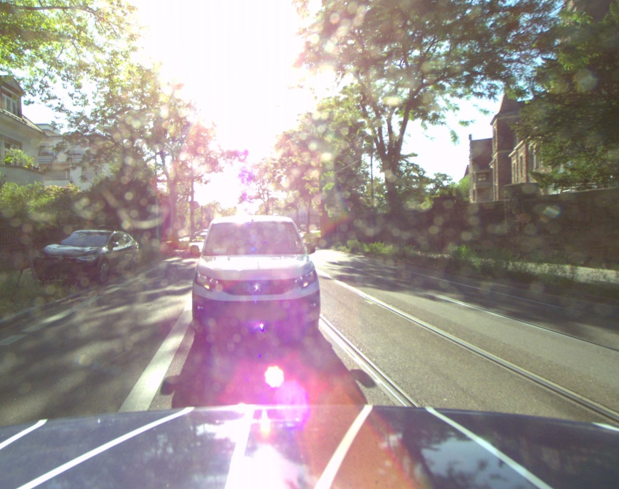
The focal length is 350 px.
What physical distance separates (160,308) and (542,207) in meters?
12.8

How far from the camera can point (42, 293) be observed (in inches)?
280

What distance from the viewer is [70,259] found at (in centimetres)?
862

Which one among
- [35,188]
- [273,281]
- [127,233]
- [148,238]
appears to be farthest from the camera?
[148,238]

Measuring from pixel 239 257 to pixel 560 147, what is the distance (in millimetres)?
16737

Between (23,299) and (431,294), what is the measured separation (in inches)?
365

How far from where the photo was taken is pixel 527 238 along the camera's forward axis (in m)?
13.8

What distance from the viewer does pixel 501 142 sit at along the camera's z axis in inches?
2396

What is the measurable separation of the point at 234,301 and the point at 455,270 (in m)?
9.60

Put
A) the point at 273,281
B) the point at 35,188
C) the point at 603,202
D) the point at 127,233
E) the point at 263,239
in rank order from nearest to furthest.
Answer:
the point at 273,281
the point at 263,239
the point at 603,202
the point at 35,188
the point at 127,233

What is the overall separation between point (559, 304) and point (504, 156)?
60.1 metres

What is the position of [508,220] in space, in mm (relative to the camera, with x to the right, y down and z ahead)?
(7192, -948, 14537)

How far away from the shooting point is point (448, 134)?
61.6 ft

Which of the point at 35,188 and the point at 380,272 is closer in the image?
the point at 380,272

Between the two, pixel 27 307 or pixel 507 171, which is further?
pixel 507 171

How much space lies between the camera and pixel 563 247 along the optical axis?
1259cm

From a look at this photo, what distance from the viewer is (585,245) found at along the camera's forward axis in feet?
39.1

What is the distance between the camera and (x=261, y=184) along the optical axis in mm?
74784

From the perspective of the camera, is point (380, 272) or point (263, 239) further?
point (380, 272)

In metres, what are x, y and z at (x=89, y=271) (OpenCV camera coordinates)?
(-6.16, 0.76, 8.74)

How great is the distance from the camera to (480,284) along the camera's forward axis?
10.6m

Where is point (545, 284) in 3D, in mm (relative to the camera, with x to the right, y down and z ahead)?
(5369, 909, 9338)

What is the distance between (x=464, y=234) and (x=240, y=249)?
13446 mm
